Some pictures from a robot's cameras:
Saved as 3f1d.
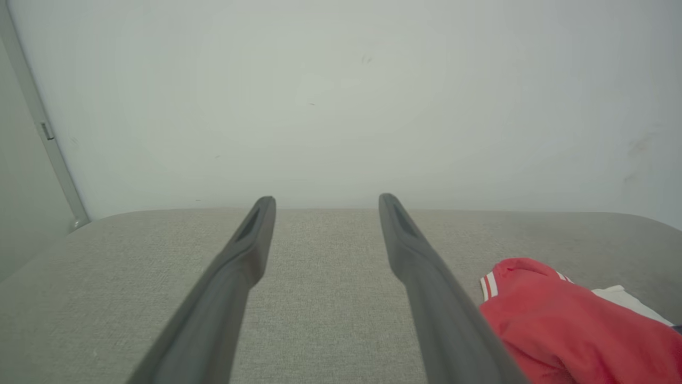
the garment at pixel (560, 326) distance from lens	17.1 cm
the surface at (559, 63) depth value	53.1 cm
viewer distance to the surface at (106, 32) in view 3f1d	46.1 cm
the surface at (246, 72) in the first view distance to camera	50.7 cm
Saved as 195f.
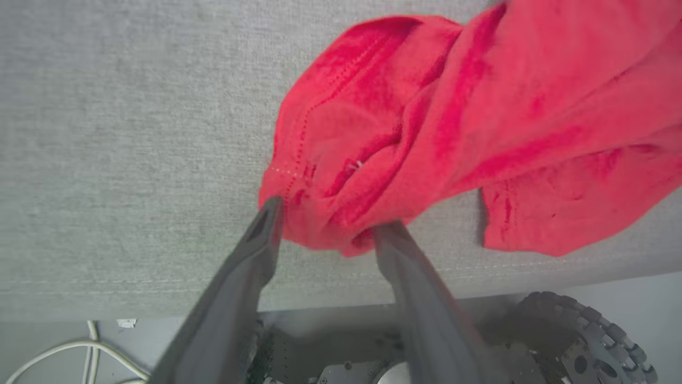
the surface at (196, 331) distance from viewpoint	5.7 cm
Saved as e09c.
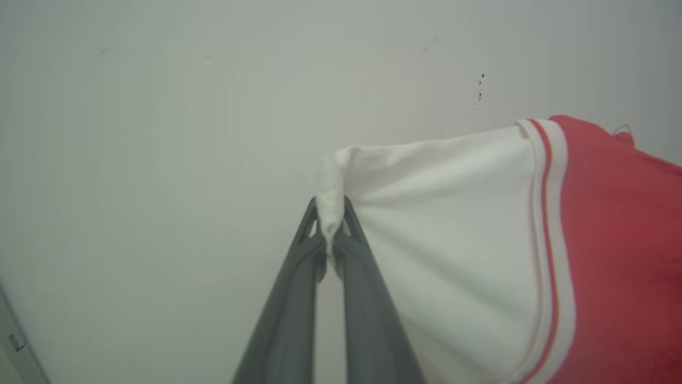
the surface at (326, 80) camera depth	37.7 cm
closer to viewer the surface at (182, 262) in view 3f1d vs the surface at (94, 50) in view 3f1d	The surface at (182, 262) in view 3f1d
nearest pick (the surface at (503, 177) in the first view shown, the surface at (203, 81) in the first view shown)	The surface at (203, 81) in the first view shown
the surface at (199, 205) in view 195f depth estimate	11.6 cm
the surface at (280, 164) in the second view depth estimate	11.6 cm
